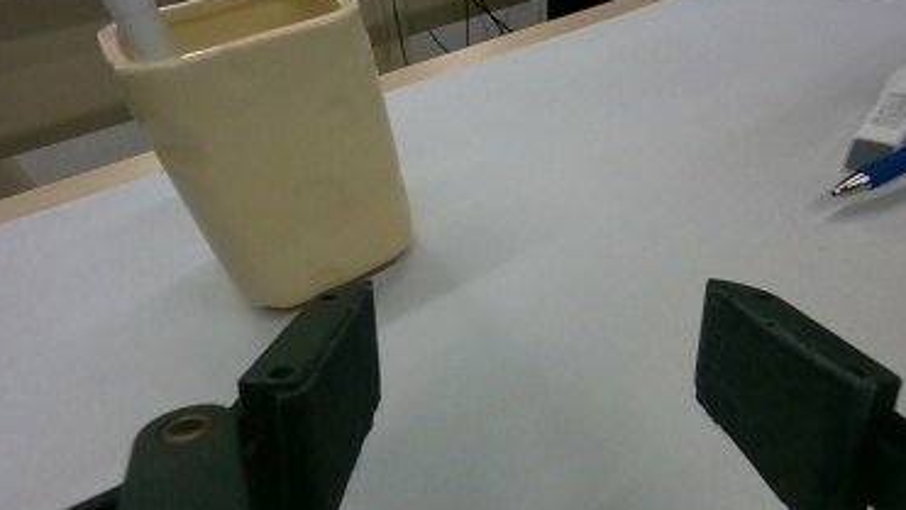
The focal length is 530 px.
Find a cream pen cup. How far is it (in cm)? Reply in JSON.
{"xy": [264, 142], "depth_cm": 18.2}
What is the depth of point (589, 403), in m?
0.184
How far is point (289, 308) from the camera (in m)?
0.236
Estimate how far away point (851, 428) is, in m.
0.067
